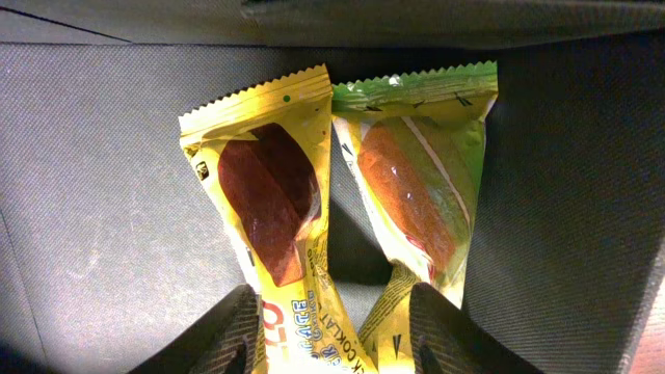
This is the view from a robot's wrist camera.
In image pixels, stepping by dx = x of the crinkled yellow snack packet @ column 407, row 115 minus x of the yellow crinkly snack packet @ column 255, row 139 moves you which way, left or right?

right

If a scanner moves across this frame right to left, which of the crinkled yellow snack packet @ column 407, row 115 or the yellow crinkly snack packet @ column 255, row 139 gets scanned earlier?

the crinkled yellow snack packet

